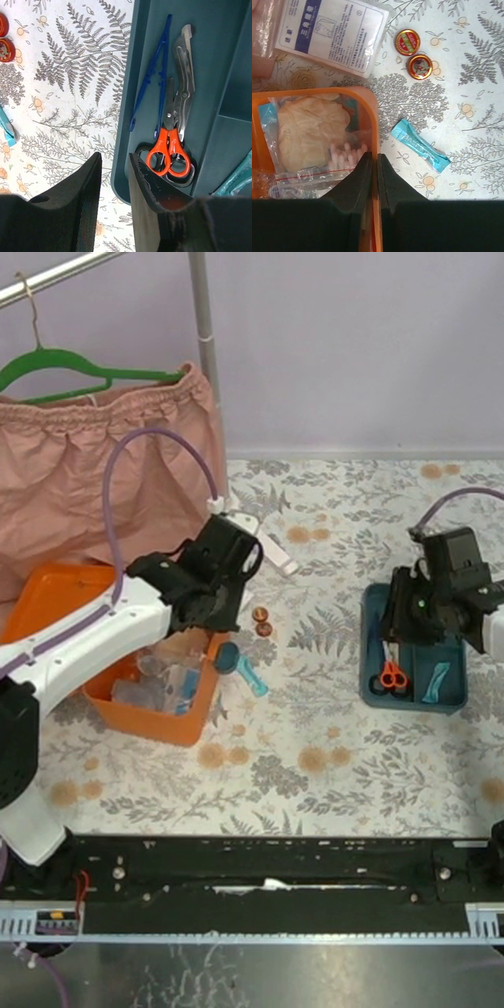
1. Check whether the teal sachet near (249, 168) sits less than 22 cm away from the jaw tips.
Yes
